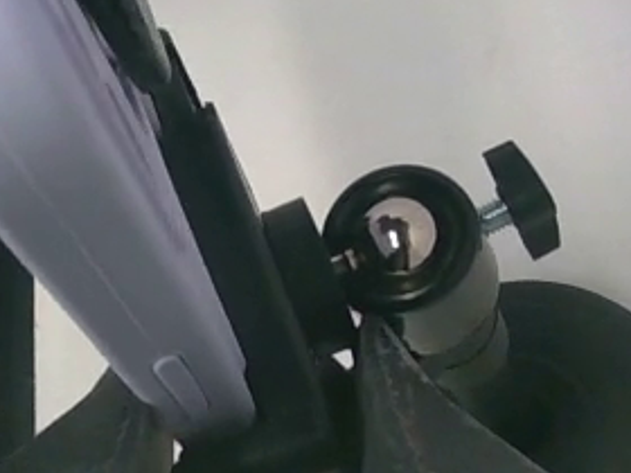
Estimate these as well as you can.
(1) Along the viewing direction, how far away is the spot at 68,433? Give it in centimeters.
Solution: ~9.6 centimeters
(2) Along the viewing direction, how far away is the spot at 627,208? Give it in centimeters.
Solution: ~32.1 centimeters
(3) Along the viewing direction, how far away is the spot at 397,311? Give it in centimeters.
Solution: ~14.7 centimeters
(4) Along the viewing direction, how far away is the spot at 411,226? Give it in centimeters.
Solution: ~15.1 centimeters
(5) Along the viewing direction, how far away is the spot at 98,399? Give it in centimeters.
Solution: ~10.7 centimeters
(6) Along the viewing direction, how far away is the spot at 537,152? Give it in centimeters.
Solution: ~34.3 centimeters
